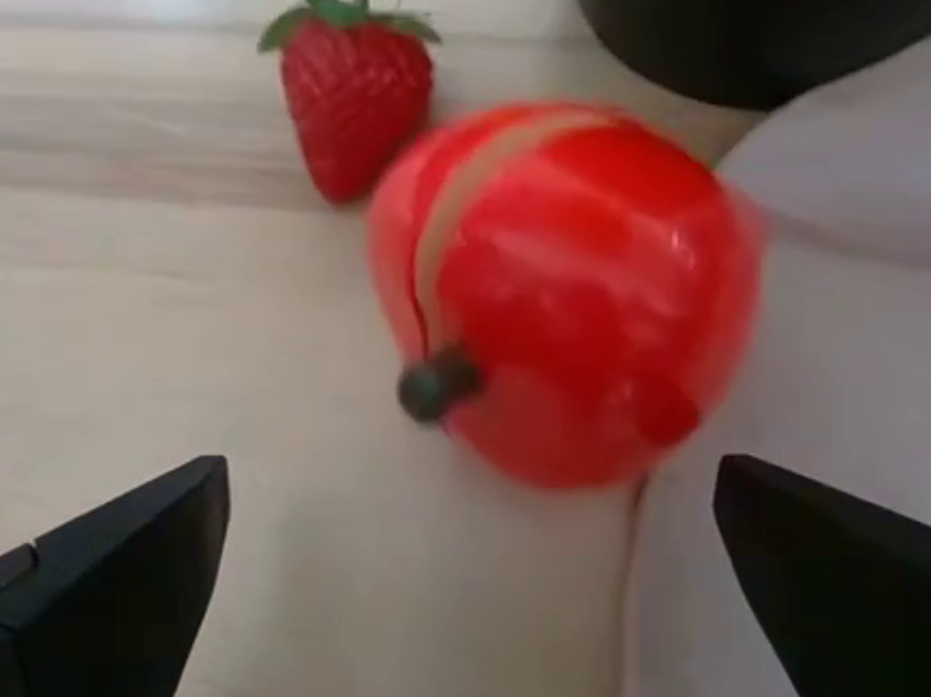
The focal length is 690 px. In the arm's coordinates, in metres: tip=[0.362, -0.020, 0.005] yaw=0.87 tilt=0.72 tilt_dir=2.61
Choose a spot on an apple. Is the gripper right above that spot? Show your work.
Apple: at (563, 293)
Going straight down, the gripper lands at: (489, 483)
Gap right in the image ≈ 0.011 m
Gap up in the image ≈ 0.017 m
Image right, in the arm's axes = (cos(yaw), sin(yaw)) = (cos(0.87), sin(0.87)) = (0.645, 0.764)
Image up, in the arm's axes = (-sin(yaw), cos(yaw)) = (-0.764, 0.645)
Move = gap right × image right + gap up × image up = 0.011 × (0.645, 0.764) + 0.017 × (-0.764, 0.645) = (-0.006, 0.019) m
Goal = tip + move = (0.362, -0.020) + (-0.006, 0.019) = (0.356, -0.001) m
Length of the move = √((-0.006)² + 0.019²) = 0.01992 m
Lined up (within 0.02 m)? 0.01992 < 0.02, so yes
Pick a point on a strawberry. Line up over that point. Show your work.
Strawberry: at (356, 90)
Going straight down, the gripper lands at: (489, 483)
Gap right in the image ≈ -0.024 m
Gap up in the image ≈ 0.078 m
Image right, in the arm's axes = (cos(yaw), sin(yaw)) = (cos(0.87), sin(0.87)) = (0.645, 0.764)
Image up, in the arm's axes = (-sin(yaw), cos(yaw)) = (-0.764, 0.645)
Move = gap right × image right + gap up × image up = -0.024 × (0.645, 0.764) + 0.078 × (-0.764, 0.645) = (-0.075, 0.032) m
Goal = tip + move = (0.362, -0.020) + (-0.075, 0.032) = (0.287, 0.012) m
Length of the move = √((-0.075)² + 0.032²) = 0.082 m
Lined up before moving (within 0.02 m)? 0.082 ≥ 0.02, so no
